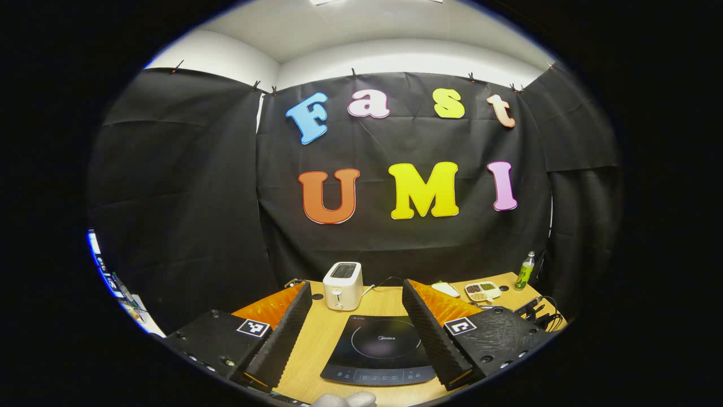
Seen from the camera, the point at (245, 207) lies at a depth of 75.0cm.
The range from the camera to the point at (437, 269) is 78.3cm.
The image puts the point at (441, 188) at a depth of 78.1cm.
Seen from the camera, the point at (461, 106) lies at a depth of 73.1cm.
